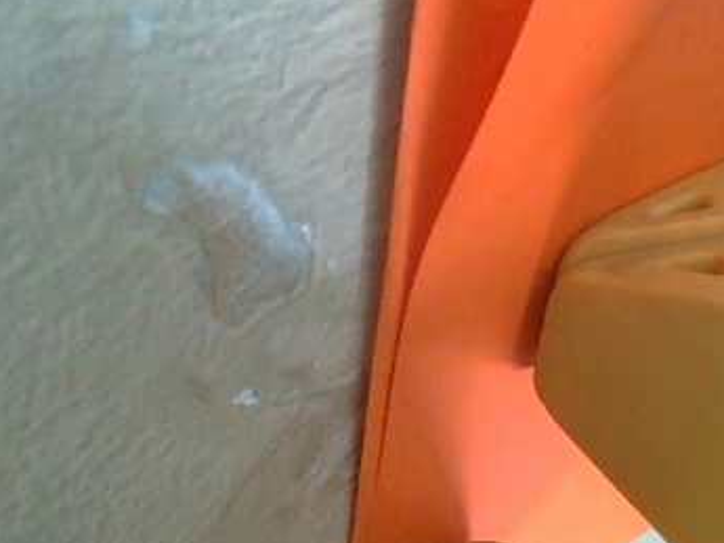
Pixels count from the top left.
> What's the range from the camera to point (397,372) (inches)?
about 2.8 inches
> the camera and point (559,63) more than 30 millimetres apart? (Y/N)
Y
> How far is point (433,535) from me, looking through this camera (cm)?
about 8.6 centimetres
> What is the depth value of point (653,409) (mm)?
about 69 millimetres
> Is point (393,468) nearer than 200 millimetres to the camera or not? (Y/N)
Y
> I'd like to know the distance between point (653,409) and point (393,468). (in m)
about 0.025 metres
